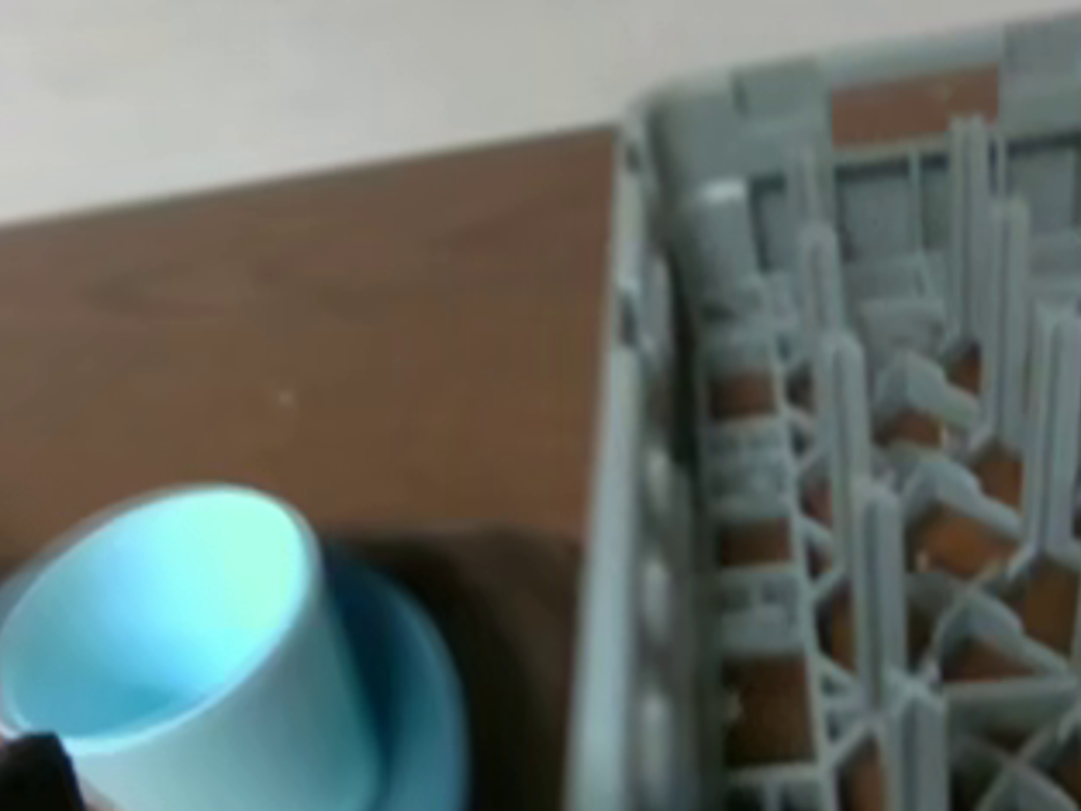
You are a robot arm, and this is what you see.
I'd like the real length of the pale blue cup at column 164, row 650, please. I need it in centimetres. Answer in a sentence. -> The estimate for the length of the pale blue cup at column 164, row 650 is 10.3 centimetres.
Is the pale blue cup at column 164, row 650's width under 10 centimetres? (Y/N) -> Y
